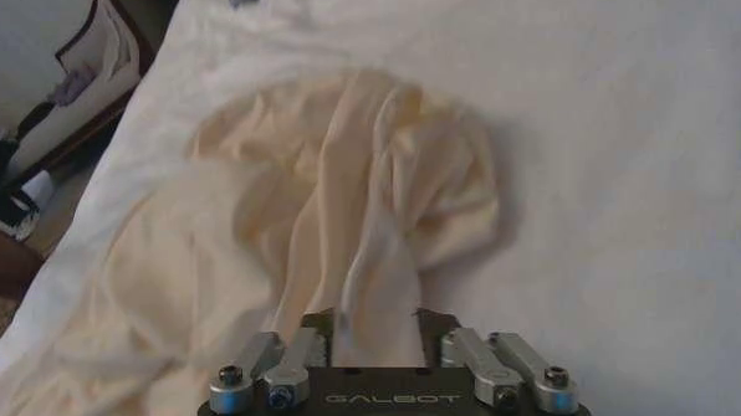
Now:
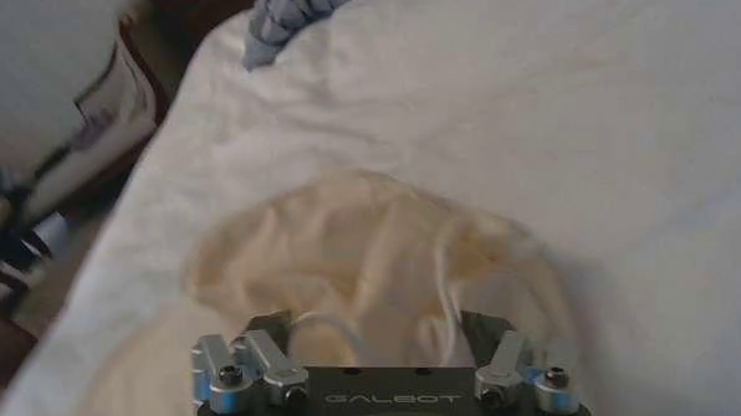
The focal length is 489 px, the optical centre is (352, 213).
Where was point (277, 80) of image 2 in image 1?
[262, 13]
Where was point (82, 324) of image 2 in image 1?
[90, 231]
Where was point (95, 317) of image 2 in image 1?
[101, 223]
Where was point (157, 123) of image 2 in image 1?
[142, 73]
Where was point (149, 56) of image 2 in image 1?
[131, 6]
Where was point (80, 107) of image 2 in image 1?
[61, 61]
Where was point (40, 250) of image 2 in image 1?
[28, 205]
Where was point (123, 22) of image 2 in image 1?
out of view
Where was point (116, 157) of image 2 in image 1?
[101, 110]
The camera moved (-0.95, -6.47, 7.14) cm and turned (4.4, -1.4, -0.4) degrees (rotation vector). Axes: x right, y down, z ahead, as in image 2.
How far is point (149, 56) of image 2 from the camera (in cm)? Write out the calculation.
In image 1: (131, 6)
Lens distortion: small
With the camera's turn undone = (131, 6) rotated by (-4.4, 1.4, 0.4) degrees = (153, 49)
Disparity in y = 49 - 56 = -7 px, too small to triangulate
Estimated depth ≈ 271.9 cm
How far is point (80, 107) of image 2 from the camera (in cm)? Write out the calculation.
In image 1: (61, 61)
Lens distortion: small
With the camera's turn undone = (61, 61) rotated by (-4.4, 1.4, 0.4) degrees = (84, 101)
Disparity in y = 101 - 107 = -6 px, too small to triangulate
Estimated depth ≈ 343.7 cm
